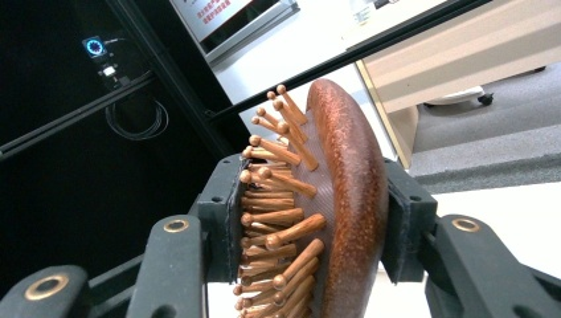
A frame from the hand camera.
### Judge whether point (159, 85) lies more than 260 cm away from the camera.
No.

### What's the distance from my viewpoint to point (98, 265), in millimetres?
1147 mm.

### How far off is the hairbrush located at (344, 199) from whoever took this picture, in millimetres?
70 mm.

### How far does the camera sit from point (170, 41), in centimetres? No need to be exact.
133 cm.

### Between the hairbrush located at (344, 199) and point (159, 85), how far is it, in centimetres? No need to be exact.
150 cm.

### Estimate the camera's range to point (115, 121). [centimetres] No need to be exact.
128 cm.

